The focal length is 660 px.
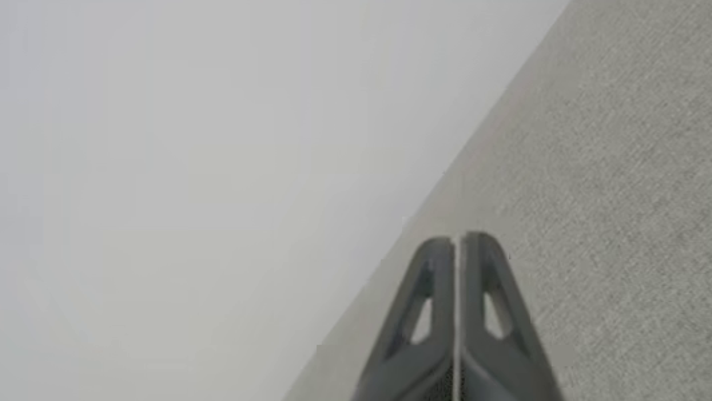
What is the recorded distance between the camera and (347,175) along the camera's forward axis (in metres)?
0.63

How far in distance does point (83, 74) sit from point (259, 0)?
0.16 metres

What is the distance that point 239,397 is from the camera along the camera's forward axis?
73.3cm

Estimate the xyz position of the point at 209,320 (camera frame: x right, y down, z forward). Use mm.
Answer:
(-144, 117, 695)

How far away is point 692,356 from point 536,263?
0.327 feet

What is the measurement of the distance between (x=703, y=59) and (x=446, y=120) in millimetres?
368

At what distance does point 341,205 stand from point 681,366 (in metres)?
0.46

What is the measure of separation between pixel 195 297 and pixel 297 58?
259 mm

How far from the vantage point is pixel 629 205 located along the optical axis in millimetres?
250

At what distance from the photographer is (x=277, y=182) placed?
633mm

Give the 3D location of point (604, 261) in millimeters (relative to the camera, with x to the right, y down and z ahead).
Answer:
(97, 24, 251)

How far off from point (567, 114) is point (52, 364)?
1.938ft

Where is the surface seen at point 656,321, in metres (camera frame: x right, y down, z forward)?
(0.101, 0.041, 0.216)

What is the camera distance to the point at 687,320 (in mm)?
205

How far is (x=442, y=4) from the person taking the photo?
581 mm

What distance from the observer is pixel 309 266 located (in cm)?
66.7

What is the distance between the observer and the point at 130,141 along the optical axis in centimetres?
61.4

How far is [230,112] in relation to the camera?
0.61 m
